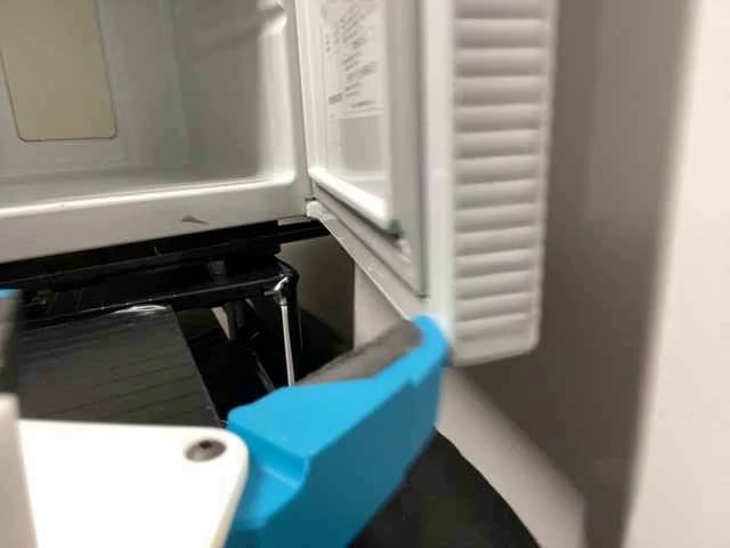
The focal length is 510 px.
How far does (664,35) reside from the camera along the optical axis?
17.3 centimetres

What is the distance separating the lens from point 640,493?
217mm

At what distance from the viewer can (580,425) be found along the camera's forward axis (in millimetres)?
243

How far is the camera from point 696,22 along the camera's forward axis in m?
0.163

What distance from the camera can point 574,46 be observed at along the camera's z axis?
207 mm
